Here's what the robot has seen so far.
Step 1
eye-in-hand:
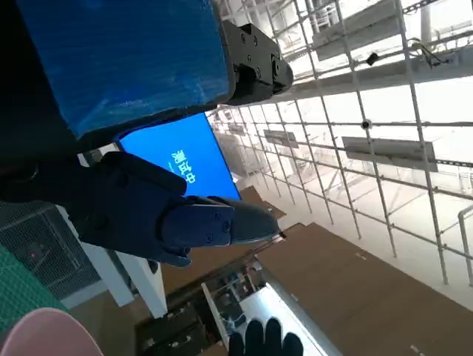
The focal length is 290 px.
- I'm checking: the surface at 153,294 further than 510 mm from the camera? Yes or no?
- yes
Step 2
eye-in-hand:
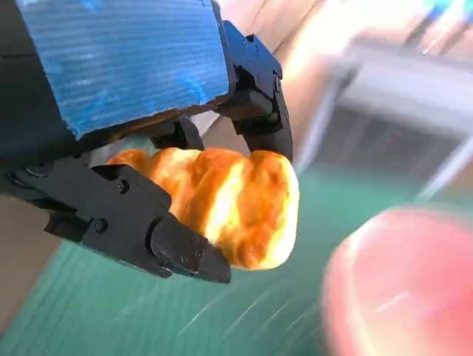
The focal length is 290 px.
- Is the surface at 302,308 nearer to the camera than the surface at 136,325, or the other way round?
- the surface at 136,325
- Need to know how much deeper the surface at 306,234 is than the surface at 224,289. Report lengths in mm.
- 89 mm
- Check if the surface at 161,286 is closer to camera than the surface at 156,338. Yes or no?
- no
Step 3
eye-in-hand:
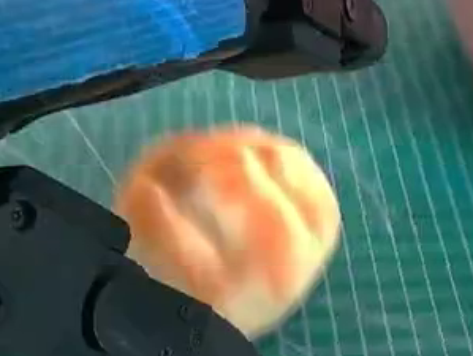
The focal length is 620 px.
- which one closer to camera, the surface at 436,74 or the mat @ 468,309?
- the mat @ 468,309
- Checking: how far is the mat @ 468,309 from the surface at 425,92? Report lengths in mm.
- 109 mm
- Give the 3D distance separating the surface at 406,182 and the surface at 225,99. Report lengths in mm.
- 86 mm
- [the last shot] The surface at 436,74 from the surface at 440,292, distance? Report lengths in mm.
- 116 mm
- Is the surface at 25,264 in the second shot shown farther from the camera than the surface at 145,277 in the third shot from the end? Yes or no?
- no
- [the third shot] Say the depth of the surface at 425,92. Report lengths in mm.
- 287 mm
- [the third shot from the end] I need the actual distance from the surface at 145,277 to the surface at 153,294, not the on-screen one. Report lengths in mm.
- 76 mm
